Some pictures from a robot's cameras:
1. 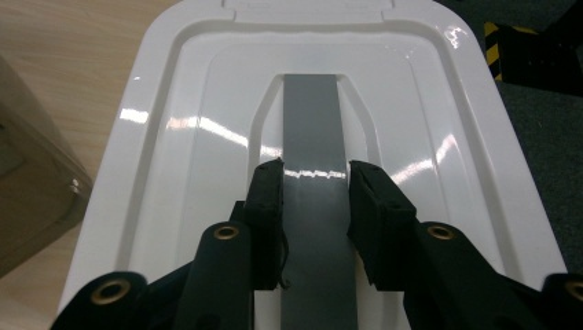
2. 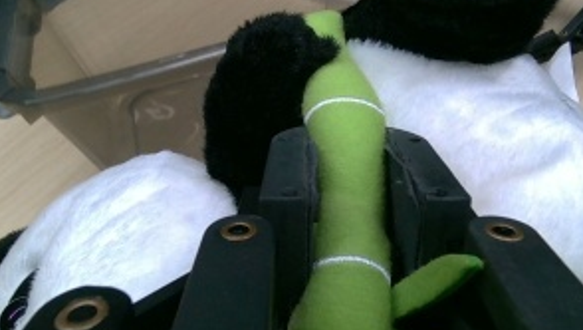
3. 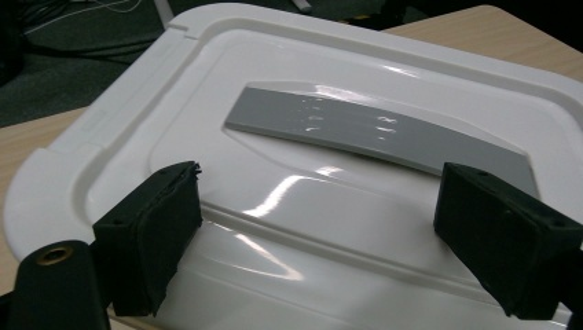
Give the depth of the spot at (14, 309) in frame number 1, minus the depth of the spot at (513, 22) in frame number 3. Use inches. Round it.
-11 inches
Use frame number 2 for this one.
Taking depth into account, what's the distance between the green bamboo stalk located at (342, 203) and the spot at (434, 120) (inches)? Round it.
~2 inches
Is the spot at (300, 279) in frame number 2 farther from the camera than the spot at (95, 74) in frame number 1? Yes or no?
No
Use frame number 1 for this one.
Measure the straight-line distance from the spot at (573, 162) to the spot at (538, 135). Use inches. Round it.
~5 inches
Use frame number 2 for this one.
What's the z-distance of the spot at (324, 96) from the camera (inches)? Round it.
~5 inches
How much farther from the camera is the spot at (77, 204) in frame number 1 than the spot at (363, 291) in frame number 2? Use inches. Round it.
5 inches
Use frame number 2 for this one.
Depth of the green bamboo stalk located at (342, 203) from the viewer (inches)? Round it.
~4 inches
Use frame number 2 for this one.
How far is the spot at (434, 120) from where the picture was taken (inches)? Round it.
~5 inches
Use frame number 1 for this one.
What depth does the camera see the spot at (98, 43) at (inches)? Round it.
~12 inches
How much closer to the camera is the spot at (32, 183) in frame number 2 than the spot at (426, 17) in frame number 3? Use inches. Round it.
46 inches
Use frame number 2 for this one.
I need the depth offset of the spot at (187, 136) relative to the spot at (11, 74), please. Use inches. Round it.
~2 inches
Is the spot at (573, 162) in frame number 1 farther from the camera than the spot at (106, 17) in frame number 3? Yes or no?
No
